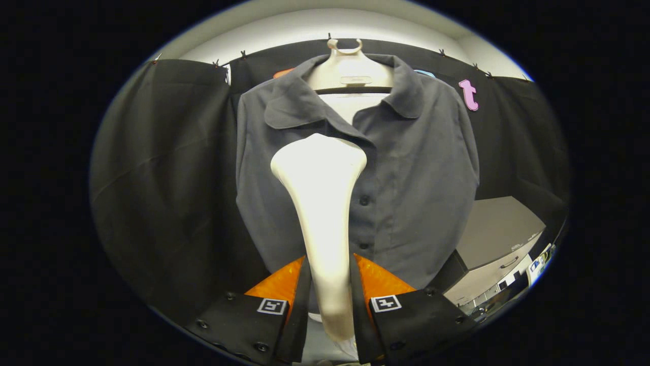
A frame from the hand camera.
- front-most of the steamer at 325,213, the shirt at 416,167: the steamer
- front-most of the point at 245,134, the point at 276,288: the point at 276,288
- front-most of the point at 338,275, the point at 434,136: the point at 338,275
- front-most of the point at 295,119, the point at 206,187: the point at 295,119
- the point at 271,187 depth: 259 mm
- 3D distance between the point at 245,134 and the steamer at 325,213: 221 mm
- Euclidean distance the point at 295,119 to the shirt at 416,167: 211 mm
